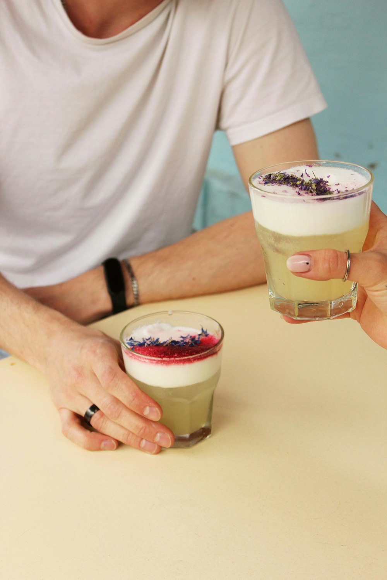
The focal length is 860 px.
How long is the glass rim seen at (313, 197) from one end to the other? Round it. Spell it out. Answer: Three inches.
With the gripper opened to 2 inches, will the cocktail glass seen at (310, 232) fit between the fingers? Answer: No.
Depth reading at the glass rim seen at (313, 197)? Round it. Spell it out. Answer: Twenty-two inches.
